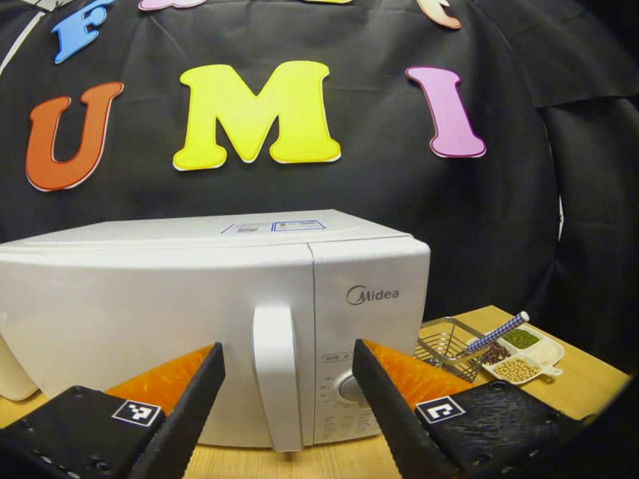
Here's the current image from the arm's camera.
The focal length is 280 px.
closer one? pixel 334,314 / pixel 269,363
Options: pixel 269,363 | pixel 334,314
pixel 269,363
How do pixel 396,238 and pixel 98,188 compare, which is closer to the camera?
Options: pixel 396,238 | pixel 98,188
pixel 396,238
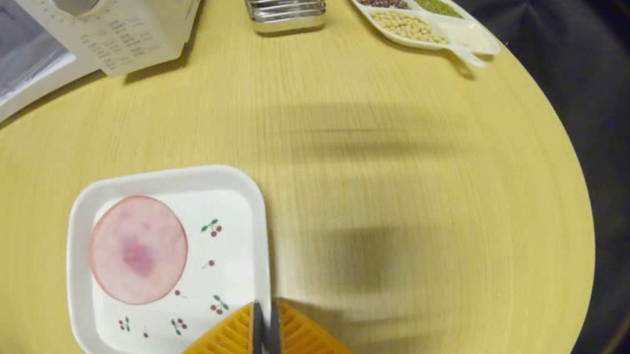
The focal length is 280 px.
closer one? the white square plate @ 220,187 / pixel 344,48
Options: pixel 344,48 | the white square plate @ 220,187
the white square plate @ 220,187
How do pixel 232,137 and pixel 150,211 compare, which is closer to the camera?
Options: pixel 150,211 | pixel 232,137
pixel 150,211
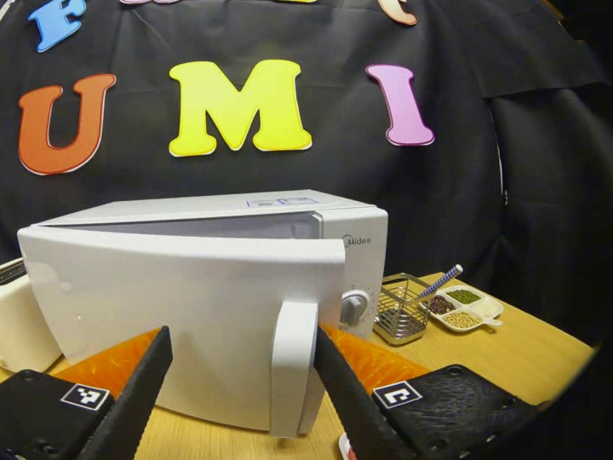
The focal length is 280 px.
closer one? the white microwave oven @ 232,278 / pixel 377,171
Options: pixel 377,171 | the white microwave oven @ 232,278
the white microwave oven @ 232,278
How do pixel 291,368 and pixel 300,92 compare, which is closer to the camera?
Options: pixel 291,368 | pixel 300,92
pixel 291,368
